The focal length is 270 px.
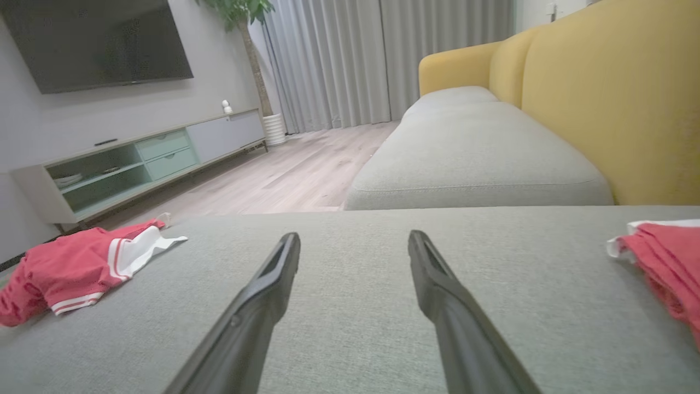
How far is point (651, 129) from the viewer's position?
0.430 meters

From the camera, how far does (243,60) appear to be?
333.6 centimetres

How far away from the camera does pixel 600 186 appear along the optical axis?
50.4cm

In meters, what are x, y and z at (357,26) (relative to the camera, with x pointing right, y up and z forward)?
(0.093, 2.401, 3.309)

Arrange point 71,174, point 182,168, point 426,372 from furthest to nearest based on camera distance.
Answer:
point 182,168
point 71,174
point 426,372

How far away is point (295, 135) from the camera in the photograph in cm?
399.0

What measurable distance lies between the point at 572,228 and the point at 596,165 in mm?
438

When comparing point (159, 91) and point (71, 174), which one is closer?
point (71, 174)

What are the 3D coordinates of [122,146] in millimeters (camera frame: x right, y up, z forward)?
(-1620, 514, 1866)

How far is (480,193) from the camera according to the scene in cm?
55.6

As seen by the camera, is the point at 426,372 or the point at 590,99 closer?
the point at 426,372

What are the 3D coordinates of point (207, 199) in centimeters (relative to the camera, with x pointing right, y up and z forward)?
(-104.6, 14.4, 196.1)

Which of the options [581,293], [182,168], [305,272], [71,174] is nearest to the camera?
[581,293]

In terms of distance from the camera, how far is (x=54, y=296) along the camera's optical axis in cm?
33.2

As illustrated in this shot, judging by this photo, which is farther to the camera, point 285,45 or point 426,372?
point 285,45

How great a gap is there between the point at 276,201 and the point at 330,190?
33.6 cm

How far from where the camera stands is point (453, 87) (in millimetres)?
2520

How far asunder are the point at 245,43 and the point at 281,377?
3853 millimetres

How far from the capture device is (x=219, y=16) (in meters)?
2.942

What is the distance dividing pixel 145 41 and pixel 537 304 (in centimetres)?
309.3

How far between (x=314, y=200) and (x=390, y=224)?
1.214 metres

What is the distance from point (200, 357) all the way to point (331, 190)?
5.258ft

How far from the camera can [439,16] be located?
3.022 metres
